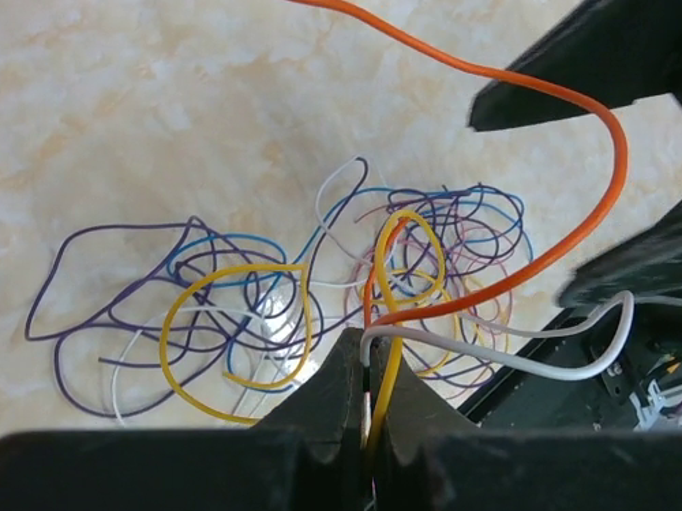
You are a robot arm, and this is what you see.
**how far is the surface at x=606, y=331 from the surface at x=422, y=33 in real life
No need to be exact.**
They're about 0.29 metres apart.

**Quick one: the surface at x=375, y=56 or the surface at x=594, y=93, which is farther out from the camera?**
That would be the surface at x=375, y=56.

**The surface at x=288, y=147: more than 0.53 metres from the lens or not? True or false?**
false

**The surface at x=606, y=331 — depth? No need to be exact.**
The camera is 0.44 metres from the surface at x=606, y=331.

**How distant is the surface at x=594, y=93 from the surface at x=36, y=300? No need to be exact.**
Estimated: 0.25 metres.

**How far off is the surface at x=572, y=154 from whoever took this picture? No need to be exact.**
Its depth is about 0.46 metres.

